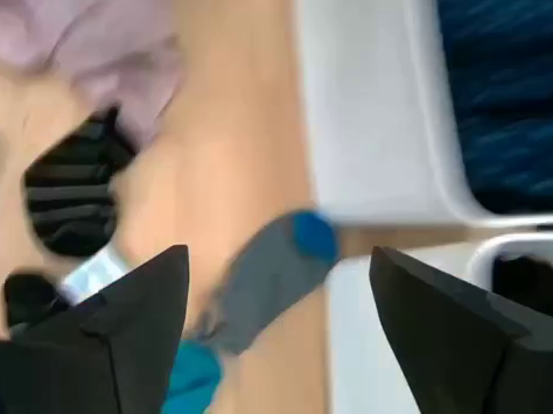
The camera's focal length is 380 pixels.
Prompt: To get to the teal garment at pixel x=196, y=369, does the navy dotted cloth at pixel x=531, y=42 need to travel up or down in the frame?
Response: Down

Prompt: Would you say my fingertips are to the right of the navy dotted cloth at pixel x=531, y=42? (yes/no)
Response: No

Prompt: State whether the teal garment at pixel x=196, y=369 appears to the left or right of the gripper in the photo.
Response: Left

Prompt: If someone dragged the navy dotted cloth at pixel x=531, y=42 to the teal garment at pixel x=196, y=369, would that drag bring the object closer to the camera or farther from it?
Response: Farther

